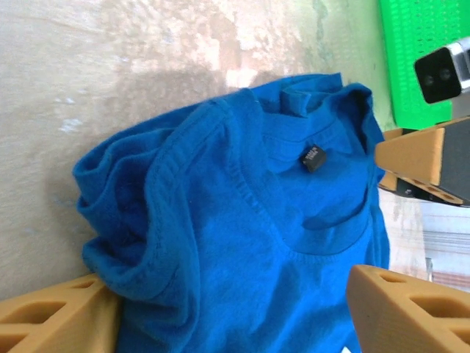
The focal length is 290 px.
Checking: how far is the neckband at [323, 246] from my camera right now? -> 16.5 cm
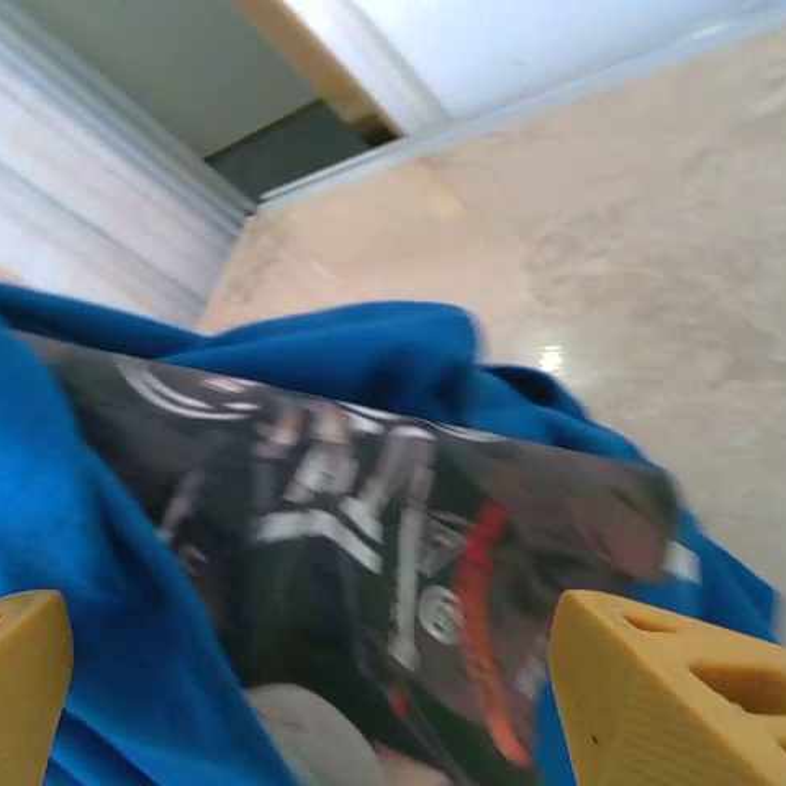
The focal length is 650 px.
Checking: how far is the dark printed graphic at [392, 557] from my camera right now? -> 13.0 cm
